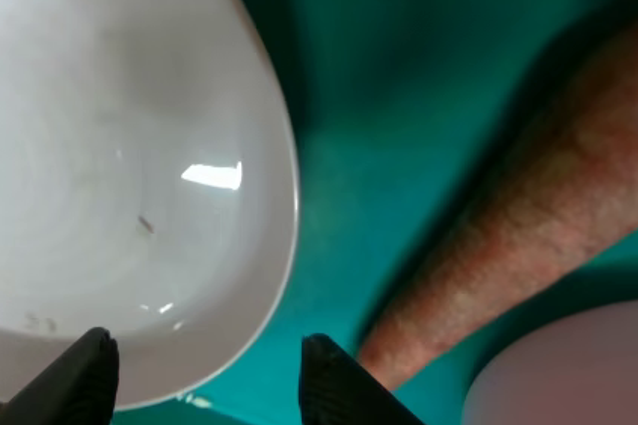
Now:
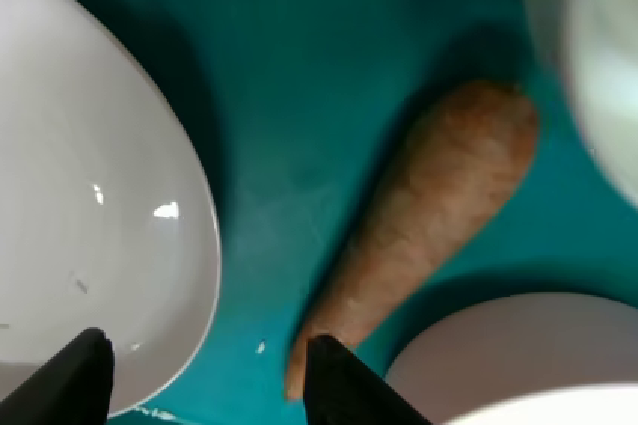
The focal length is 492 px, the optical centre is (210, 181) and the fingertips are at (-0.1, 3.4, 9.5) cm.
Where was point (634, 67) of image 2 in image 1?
out of view
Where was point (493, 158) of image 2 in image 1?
out of view
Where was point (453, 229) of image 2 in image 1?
[634, 209]
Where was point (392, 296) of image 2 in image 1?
[521, 291]
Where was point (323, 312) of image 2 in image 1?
[415, 304]
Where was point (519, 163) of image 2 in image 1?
out of view
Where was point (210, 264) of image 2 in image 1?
[279, 237]
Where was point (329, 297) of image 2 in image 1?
[426, 287]
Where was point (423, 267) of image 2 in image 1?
[573, 257]
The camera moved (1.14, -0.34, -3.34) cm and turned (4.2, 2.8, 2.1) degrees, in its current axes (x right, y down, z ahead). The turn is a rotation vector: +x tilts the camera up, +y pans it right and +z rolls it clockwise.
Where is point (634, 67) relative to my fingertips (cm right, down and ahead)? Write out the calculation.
Same point in image 1: out of view, so can't triangulate
Depth by eye ~ 12.2 cm
Right of the camera ~ 10.7 cm
Down from the camera ~ -2.9 cm
Offset = (right, down, depth) - fingertips = (10.7, -2.9, 12.2) - (-0.1, 3.4, 9.5) = (10.8, -6.3, 2.7) cm
Would closing now pinch that exact spot? no
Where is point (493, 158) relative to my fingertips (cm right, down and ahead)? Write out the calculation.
Same point in image 1: out of view, so can't triangulate
Depth by eye ~ 11.9 cm
Right of the camera = (x - centre x) * depth / focal length = (493 - 210) * 11.9 / 492 = 6.8 cm
Down from the camera = (y - centre y) * depth / focal length = (158 - 181) * 11.9 / 492 = -0.6 cm
Offset = (right, down, depth) - fingertips = (6.8, -0.6, 11.9) - (-0.1, 3.4, 9.5) = (6.9, -4.0, 2.4) cm
Would closing now pinch that exact spot? no
